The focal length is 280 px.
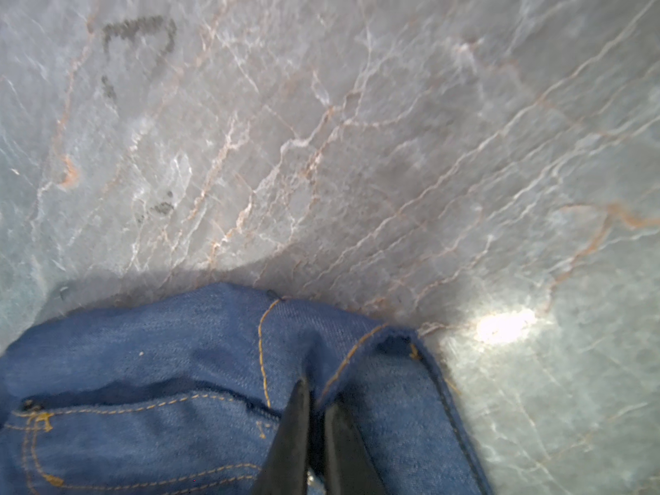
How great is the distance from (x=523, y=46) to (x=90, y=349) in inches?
8.44

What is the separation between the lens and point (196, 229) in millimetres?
126

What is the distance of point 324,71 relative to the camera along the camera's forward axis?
9.6cm

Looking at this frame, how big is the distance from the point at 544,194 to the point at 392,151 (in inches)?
1.86

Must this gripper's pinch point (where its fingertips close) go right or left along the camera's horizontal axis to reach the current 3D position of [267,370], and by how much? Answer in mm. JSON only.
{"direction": "left", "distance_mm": 19}

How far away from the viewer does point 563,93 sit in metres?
0.08

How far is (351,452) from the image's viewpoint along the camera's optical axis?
64mm

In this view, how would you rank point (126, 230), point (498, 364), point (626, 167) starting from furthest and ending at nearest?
point (126, 230), point (498, 364), point (626, 167)

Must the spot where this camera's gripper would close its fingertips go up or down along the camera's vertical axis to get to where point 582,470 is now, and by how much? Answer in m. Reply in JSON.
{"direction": "down", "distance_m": 0.026}

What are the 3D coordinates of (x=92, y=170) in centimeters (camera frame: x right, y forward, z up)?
(-12.3, 13.5, 3.7)

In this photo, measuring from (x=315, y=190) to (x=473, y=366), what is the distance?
8.5 cm

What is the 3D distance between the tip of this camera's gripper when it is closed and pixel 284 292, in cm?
4.1

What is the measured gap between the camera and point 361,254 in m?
0.11

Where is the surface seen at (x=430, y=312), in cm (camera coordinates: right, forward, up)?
(3.7, 10.6, -2.2)

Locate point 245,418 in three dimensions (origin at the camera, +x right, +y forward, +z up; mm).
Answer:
(-39, 127, -73)

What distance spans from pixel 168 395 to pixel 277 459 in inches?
4.16

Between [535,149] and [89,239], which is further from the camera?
[89,239]

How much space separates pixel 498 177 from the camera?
0.09 meters

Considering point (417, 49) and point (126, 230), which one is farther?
point (126, 230)

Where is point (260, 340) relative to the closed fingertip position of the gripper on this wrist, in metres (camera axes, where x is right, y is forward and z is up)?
(-0.022, 0.019, 0.012)

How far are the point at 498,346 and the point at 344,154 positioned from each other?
3.32 inches

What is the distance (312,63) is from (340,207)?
0.160ft

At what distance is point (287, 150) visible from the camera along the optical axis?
10.6 cm

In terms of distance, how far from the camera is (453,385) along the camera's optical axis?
0.364ft

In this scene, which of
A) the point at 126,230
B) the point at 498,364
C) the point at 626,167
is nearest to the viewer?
the point at 626,167

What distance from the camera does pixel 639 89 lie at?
0.08 metres

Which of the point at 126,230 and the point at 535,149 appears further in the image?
the point at 126,230
